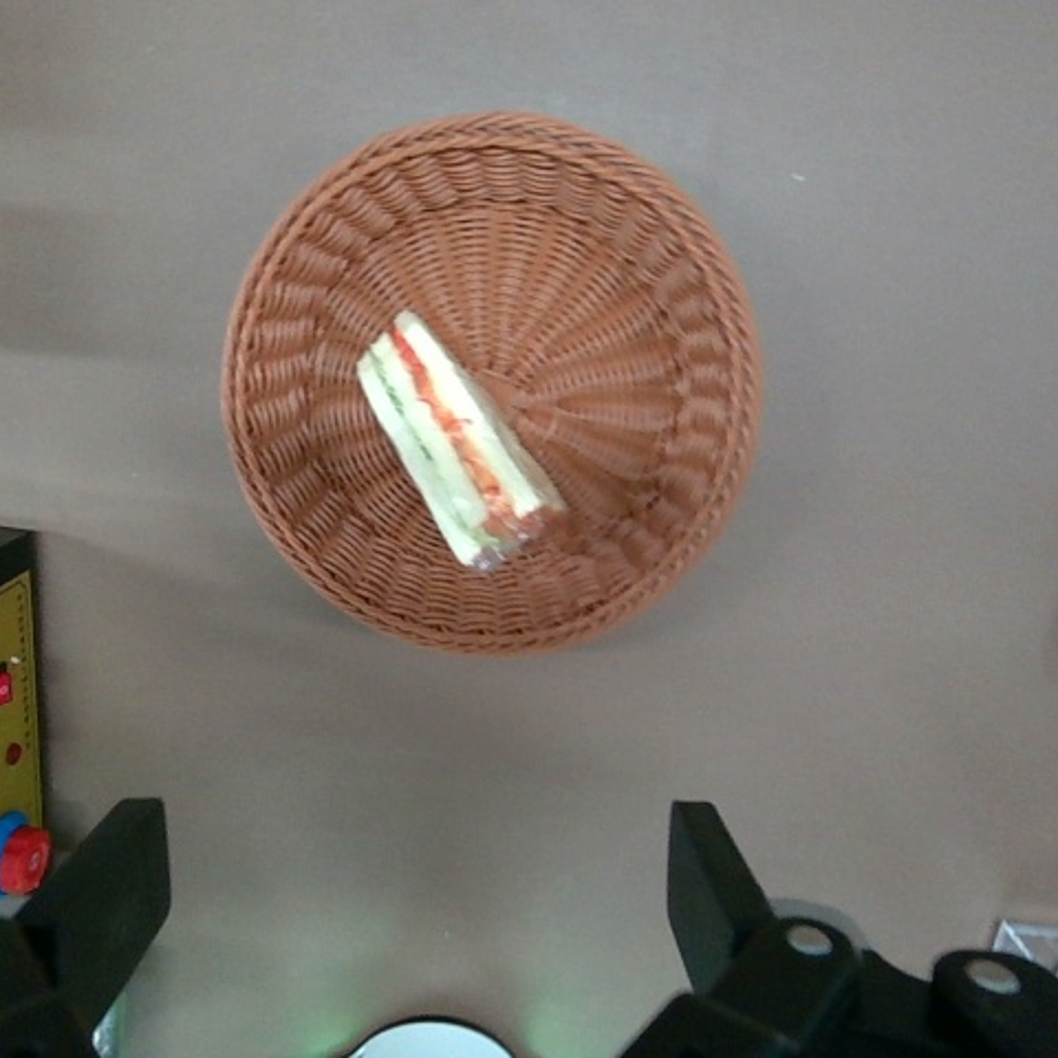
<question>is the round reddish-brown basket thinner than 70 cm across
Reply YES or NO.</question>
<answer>YES</answer>
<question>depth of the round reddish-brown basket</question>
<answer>47.9 cm</answer>
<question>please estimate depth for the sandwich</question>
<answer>43.3 cm</answer>
